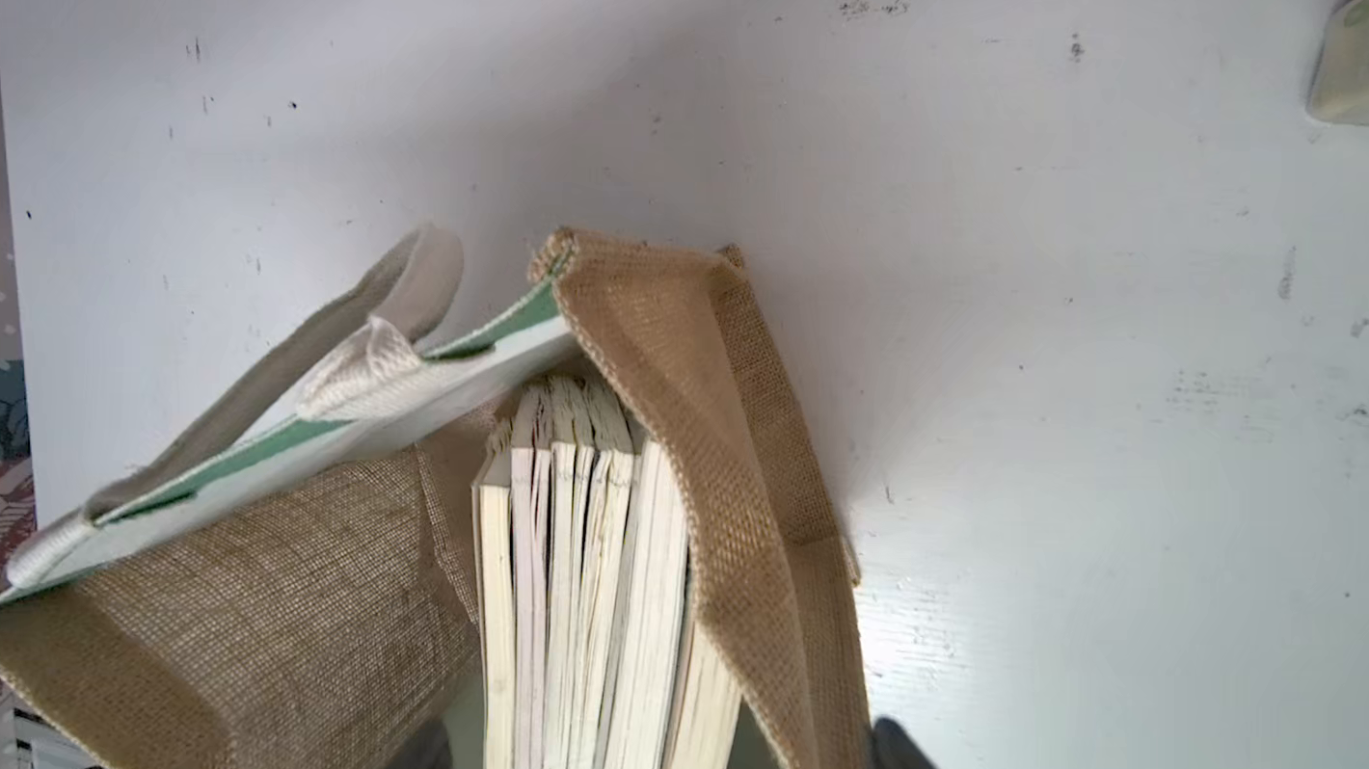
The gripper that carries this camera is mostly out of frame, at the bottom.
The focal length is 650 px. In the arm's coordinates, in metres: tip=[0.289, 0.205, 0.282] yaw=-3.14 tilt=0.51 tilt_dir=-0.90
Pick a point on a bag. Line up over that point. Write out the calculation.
Bag: at (255, 637)
Where the gripper would land: (746, 597)
Gap right in the picture ≈ -0.197 m
Gap up in the picture ≈ -0.054 m
Picture right, in the arm's axes = (cos(yaw), sin(yaw)) = (cos(-3.14), sin(-3.14)) = (-1.000, -0.002)
Picture up, in the arm's axes = (-sin(yaw), cos(yaw)) = (0.002, -1.000)
Move = gap right × picture right + gap up × picture up = -0.197 × (-1.000, -0.002) + (-0.054) × (0.002, -1.000) = (0.197, 0.054) m
New position = tip + move = (0.289, 0.205) + (0.197, 0.054) = (0.486, 0.259) m
Distance to move = √(0.197² + 0.054²) = 0.204 m
Lined up before the move (within 0.02 m)? 0.204 ≥ 0.02, so no
